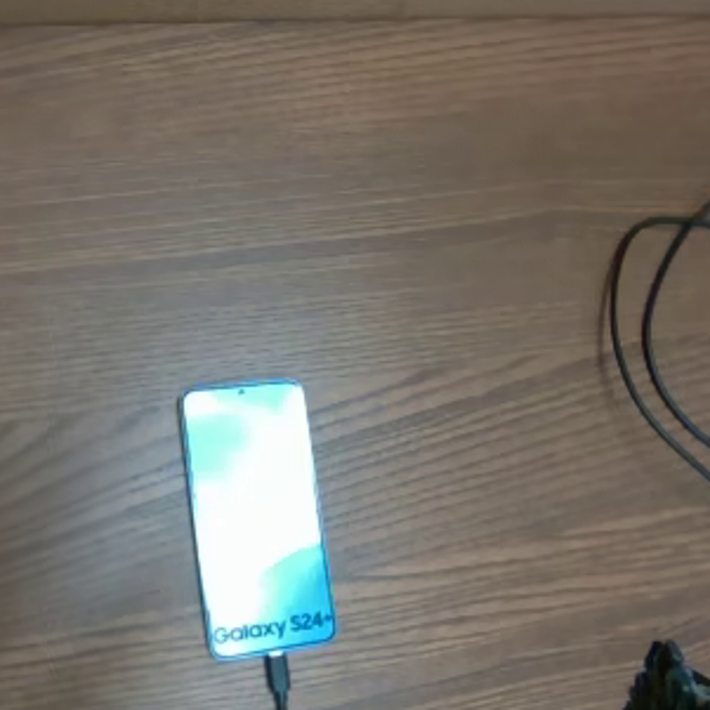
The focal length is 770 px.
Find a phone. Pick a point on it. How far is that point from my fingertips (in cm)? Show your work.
Where the fingertips would meet: pixel (268, 697), depth ≈ 9.5 cm
Phone: pixel (251, 458), depth ≈ 45.9 cm
Ahead = object depth - fingertip depth = 45.9 - 9.5 = 36.4 cm
Right of the fingertips ≈ -1.4 cm
Down from the fingertips ≈ -1.4 cm
Straight-line distance = √(ahead² + right² + down²) = √(36.4² + (-1.4)² + (-1.4)²) = 36.5 cm
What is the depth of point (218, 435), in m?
0.457
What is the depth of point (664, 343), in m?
0.546
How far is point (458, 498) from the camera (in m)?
0.491
